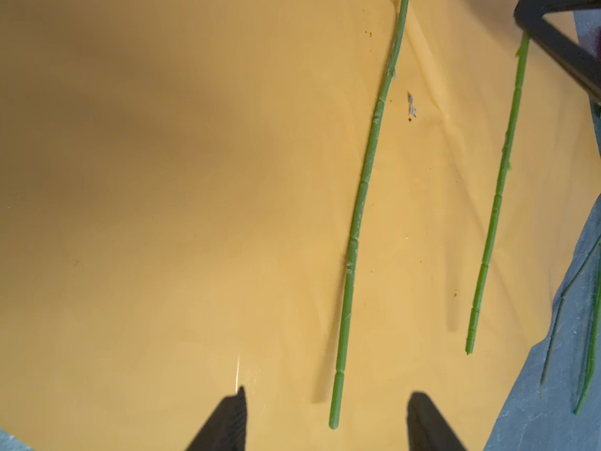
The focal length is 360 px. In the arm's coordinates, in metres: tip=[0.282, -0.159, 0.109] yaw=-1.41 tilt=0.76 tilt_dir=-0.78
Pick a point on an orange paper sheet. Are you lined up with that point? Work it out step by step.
Orange paper sheet: pixel (92, 84)
Spot straight below the gripper: (191, 321)
Offset right in the image ≈ -0.038 m
Offset up in the image ≈ 0.097 m
Image right, in the arm's axes = (cos(yaw), sin(yaw)) = (cos(-1.41), sin(-1.41)) = (0.160, -0.987)
Image up, in the arm's axes = (-sin(yaw), cos(yaw)) = (0.987, 0.160)
Move = offset right * image right + offset up * image up = -0.038 * (0.160, -0.987) + 0.097 * (0.987, 0.160) = (0.090, 0.053) m
Goal = tip + move = (0.282, -0.159) + (0.090, 0.053) = (0.372, -0.106) m
Distance to move = sqrt(0.090^2 + 0.053^2) = 0.104 m
Lined up (within 0.02 m)? 0.104 >= 0.02, so no
